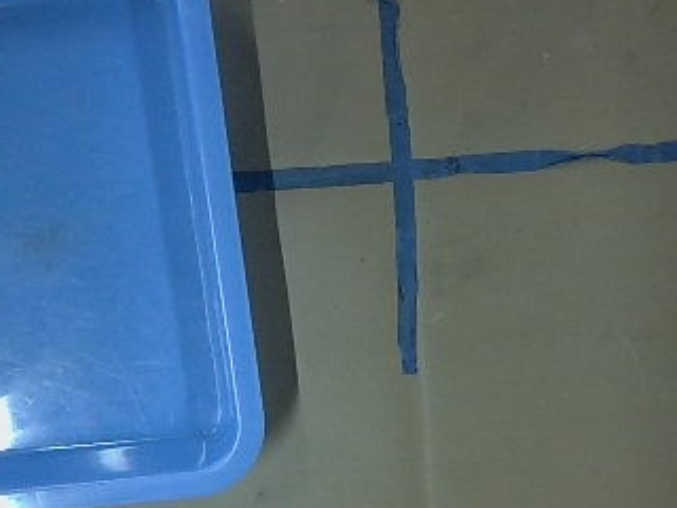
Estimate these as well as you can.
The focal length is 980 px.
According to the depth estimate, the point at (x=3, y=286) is 495 millimetres from the camera.
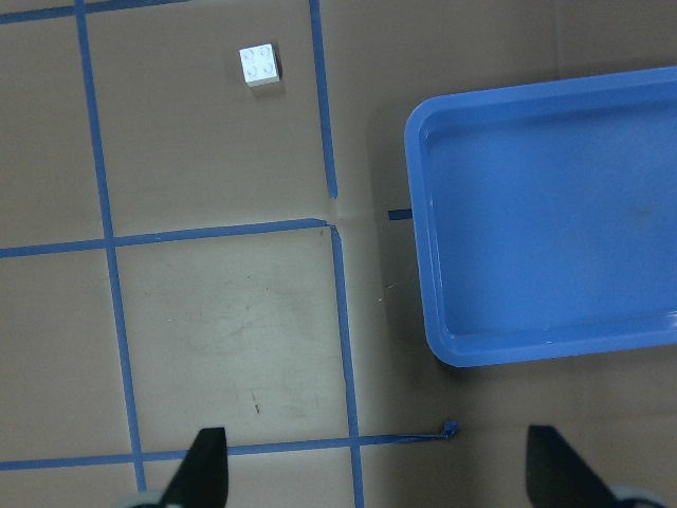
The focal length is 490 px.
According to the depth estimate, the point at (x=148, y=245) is 526 millimetres from the camera.
